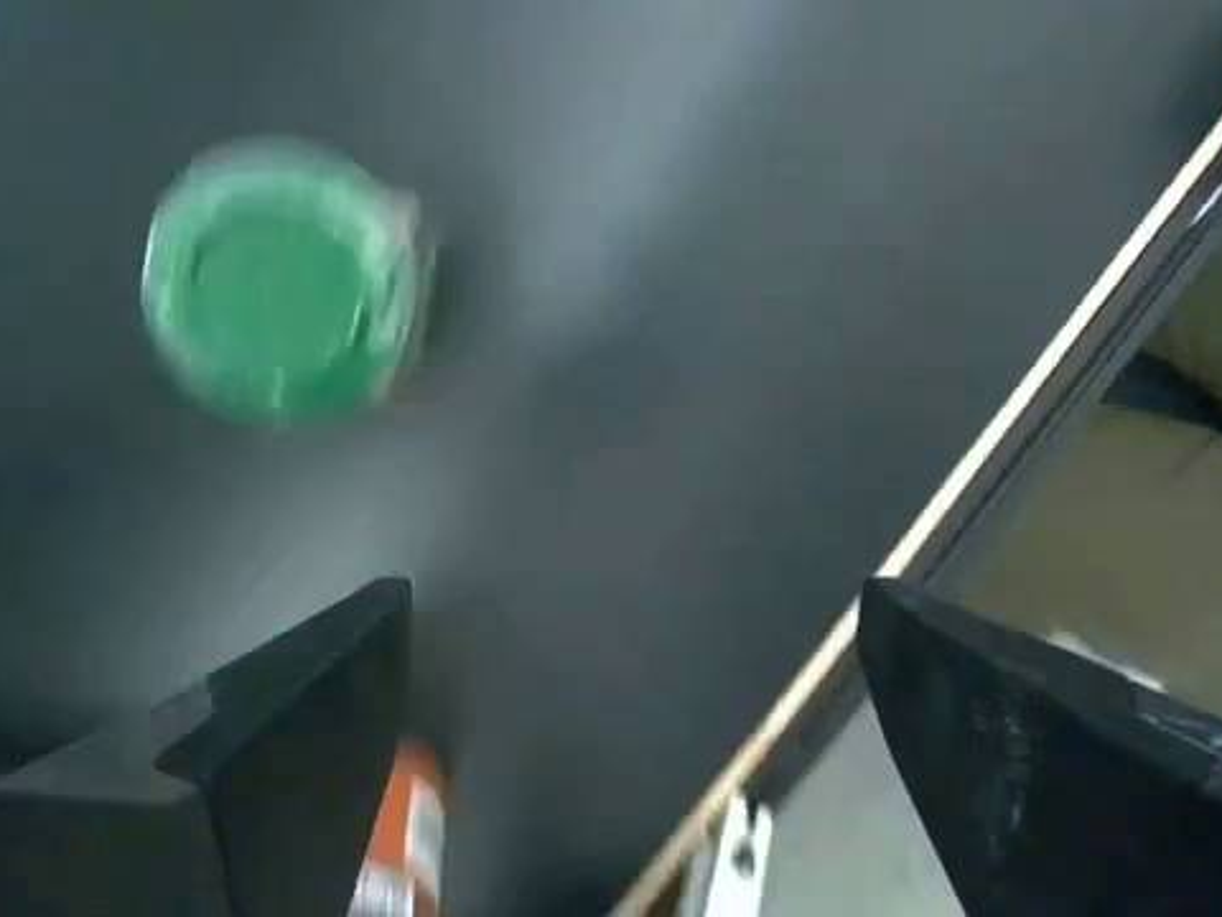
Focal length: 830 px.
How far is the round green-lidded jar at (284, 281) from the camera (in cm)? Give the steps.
True size ~ 4.6 cm
Edges: (143, 281), (423, 281)
Size in pixels = 423 - 143 = 280 px
Distance from the camera = focal length * true size / size in pixels = 830 * 4.6 / 280 = 13.6 cm
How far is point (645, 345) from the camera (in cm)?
25.7
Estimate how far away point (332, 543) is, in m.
0.263
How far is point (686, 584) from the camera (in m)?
0.278
